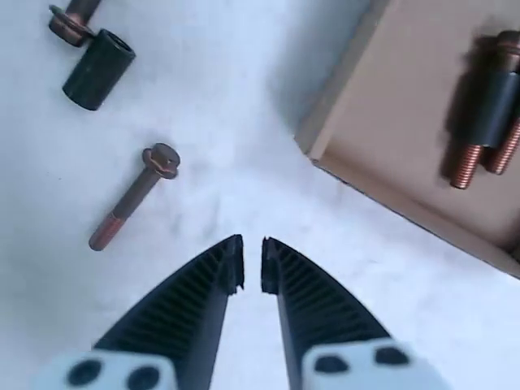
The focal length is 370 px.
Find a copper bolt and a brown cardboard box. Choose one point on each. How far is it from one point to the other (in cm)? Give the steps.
Copper bolt: at (472, 153), depth ≈ 18.2 cm
Brown cardboard box: at (374, 130), depth ≈ 18.9 cm
Difference in the image plane ≈ 4.8 cm
Depth difference = 18.9 − 18.2 = 0.7 cm
Straight-line distance = √(difference in the image plane² + depth difference²) = √(4.8² + 0.7²) = 4.9 cm
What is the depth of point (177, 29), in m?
0.177
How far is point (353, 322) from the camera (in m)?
0.091
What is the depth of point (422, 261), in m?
0.215
